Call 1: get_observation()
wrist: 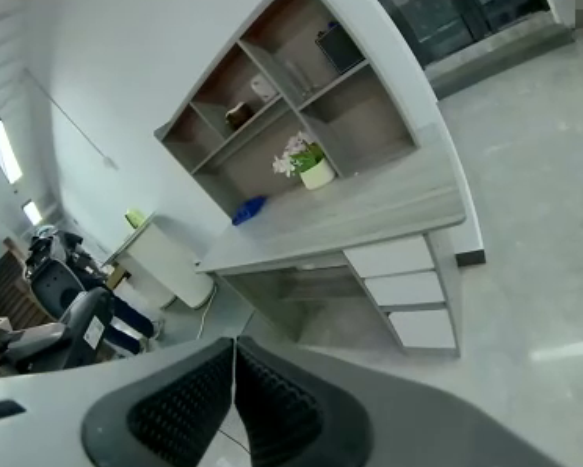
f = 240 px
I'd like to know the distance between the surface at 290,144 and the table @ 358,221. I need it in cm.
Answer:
44
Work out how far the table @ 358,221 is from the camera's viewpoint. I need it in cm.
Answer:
58
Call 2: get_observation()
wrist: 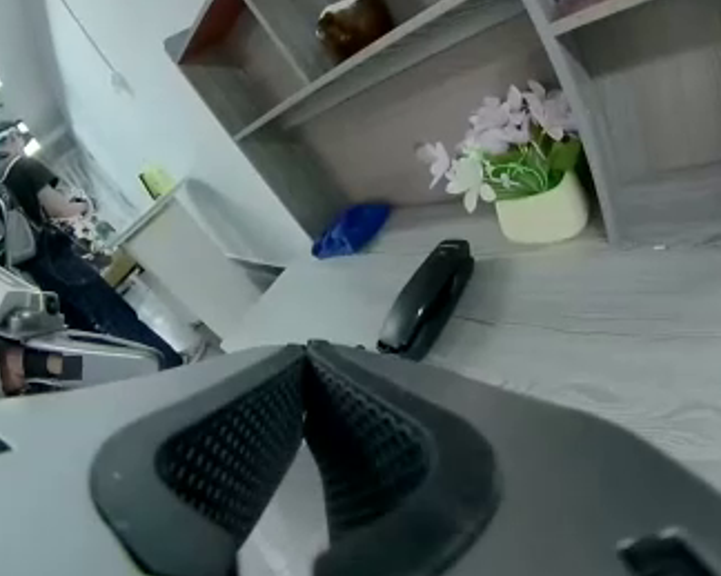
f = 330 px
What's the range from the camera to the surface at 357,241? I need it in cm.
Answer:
70
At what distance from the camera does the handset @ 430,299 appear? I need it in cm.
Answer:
44
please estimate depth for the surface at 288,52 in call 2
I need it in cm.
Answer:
38
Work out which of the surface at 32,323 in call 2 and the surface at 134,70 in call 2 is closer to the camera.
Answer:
surface at 32,323 in call 2
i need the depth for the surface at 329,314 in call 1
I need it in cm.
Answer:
131
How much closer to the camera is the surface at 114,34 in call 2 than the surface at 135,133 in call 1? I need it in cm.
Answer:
35
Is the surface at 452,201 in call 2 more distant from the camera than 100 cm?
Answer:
No.
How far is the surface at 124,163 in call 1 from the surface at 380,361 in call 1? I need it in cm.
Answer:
209
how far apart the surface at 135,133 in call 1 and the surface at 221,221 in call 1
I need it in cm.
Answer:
84
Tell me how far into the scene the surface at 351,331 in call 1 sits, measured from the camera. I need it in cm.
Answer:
116
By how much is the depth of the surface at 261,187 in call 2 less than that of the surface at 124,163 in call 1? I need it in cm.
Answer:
33
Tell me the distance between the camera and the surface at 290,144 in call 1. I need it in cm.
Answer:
86
